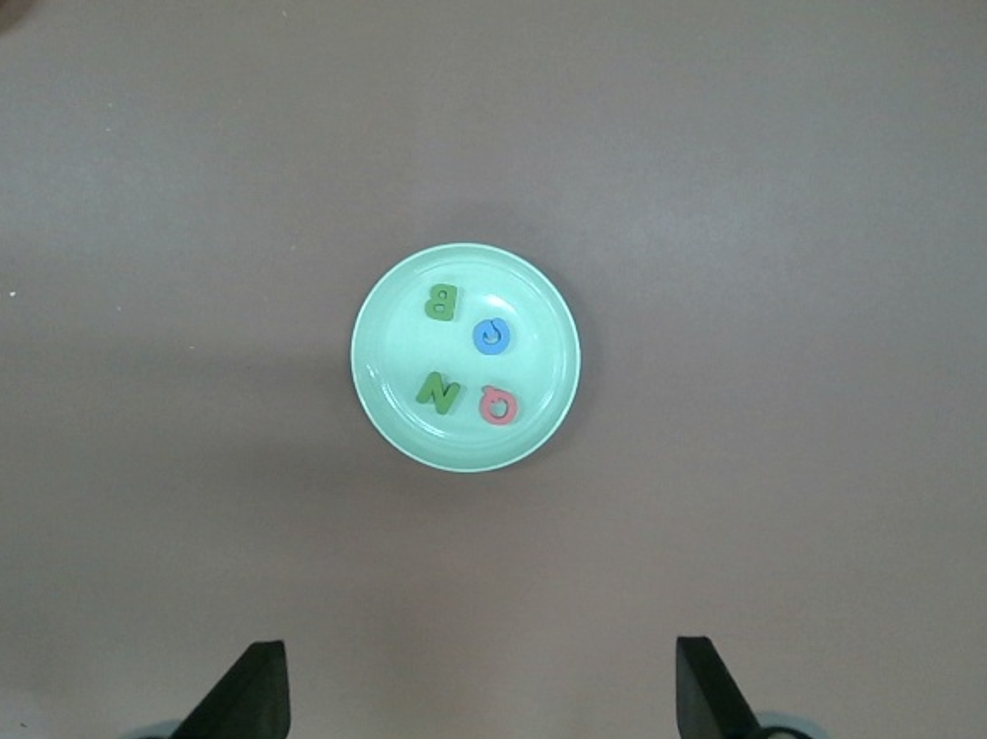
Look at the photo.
How wide must the gripper open to fit around the mint green plate at <466, 357> (m)? A rough figure will do. Number only. Answer: 0.20
Camera distance of the mint green plate at <466, 357> (m)? A rough figure will do. Number only. Answer: 0.59
